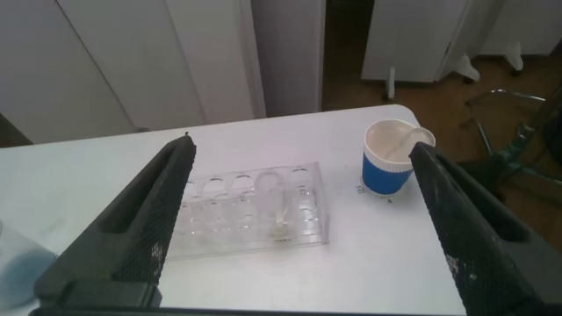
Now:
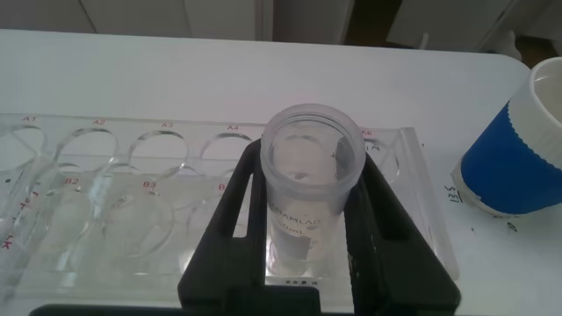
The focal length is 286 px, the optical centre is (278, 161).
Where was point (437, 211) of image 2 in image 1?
[350, 199]
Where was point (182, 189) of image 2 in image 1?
[225, 200]
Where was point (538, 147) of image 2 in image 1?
[371, 162]
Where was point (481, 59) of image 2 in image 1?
[382, 109]
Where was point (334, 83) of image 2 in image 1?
[295, 140]
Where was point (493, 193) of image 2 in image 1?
[372, 185]
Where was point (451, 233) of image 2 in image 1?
[357, 208]
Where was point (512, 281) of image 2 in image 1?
[386, 226]
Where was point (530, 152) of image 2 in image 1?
[371, 164]
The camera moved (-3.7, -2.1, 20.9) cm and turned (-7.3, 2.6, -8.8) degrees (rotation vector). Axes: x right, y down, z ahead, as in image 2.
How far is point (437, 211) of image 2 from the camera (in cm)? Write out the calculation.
In image 1: (350, 199)
Lens distortion: small
Without the rotation = (350, 199) rotated by (7.3, -2.6, 8.8) degrees = (332, 172)
Disparity in x = 332 - 437 = -105 px
Pixels from centre = 332 - 278 = 54 px
Depth = (focal length · move right - pixels from centre · move ahead) / disparity = (286 · (-3.7) - 54 · 20.9) / (-105) = (-1058.2 - 1128.6) / (-105) = -2186.8 / (-105) = 20.8 cm
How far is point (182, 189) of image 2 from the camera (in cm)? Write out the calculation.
In image 1: (225, 200)
Lens distortion: small
Without the rotation = (225, 200) rotated by (7.3, -2.6, 8.8) degrees = (209, 154)
Disparity in y = 154 - 189 = -35 px
Pixels from centre = 154 - 161 = -7 px
Depth = (focal length · move down - pixels from centre · move ahead) / disparity = (286 · (-2.1) - (-7) · 20.9) / (-35) = (-600.6 - (-146.3)) / (-35) = -454.3 / (-35) = 13.0 cm
